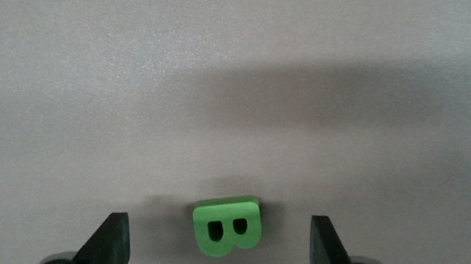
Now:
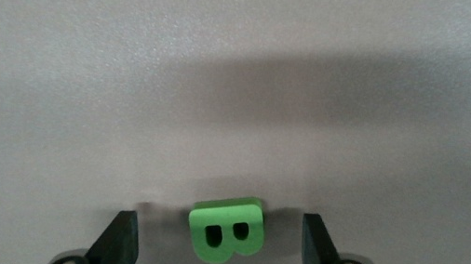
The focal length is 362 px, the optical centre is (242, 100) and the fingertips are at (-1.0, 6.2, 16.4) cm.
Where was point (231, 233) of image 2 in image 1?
[231, 228]
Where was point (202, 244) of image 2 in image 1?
[205, 239]
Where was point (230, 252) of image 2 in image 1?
[230, 245]
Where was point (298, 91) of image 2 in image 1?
[290, 98]
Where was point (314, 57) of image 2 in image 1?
[304, 67]
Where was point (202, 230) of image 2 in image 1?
[205, 225]
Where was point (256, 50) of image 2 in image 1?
[252, 62]
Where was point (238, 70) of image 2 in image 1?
[236, 80]
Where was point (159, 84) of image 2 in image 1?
[165, 93]
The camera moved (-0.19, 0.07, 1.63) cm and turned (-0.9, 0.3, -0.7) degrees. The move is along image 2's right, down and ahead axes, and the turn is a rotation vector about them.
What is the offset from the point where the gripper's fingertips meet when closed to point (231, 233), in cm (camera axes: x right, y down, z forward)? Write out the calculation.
In image 1: (231, 228)
Lens distortion: small
Corrected for the turn = (231, 228) rotated by (0.9, -0.3, 0.7) degrees = (228, 222)
Parallax in y = 222 − 233 = -11 px
Pixels from centre = 222 − 100 = 122 px
Depth = (focal length × move down − pixels from centre × move ahead) / parallax = (362 × 0.07 − 122 × 1.63) / (-11) = (25.34 − 198.86) / (-11) = -173.52 / (-11) = 15.8 cm
Right of the camera = (x − centre x) × depth / focal length = (231 − 242) × 15.8 / 362 = -0.5 cm
Down from the camera = (y − centre y) × depth / focal length = (233 − 100) × 15.8 / 362 = 5.8 cm
From the fingertips = (right, down, depth) − fingertips = (-0.5, 5.8, 15.8) − (-1.0, 6.2, 16.4) = (0.5, -0.4, -0.6) cm
Would the fingertips close on that exact spot? yes
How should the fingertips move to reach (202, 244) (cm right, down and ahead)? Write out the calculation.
In image 1: (205, 239)
Lens distortion: small
Corrected for the turn = (205, 239) rotated by (0.9, -0.3, 0.7) degrees = (202, 232)
Parallax in y = 232 − 244 = -12 px
Pixels from centre = 232 − 100 = 132 px
Depth = (focal length × move down − pixels from centre × move ahead) / parallax = (362 × 0.07 − 132 × 1.63) / (-12) = (25.34 − 215.16) / (-12) = -189.82 / (-12) = 15.8 cm
Right of the camera = (x − centre x) × depth / focal length = (202 − 242) × 15.8 / 362 = -1.7 cm
Down from the camera = (y − centre y) × depth / focal length = (244 − 100) × 15.8 / 362 = 6.3 cm
From the fingertips = (right, down, depth) − fingertips = (-1.7, 6.3, 15.8) − (-1.0, 6.2, 16.4) = (-0.7, 0.1, -0.6) cm
Would the fingertips close on that exact spot? yes
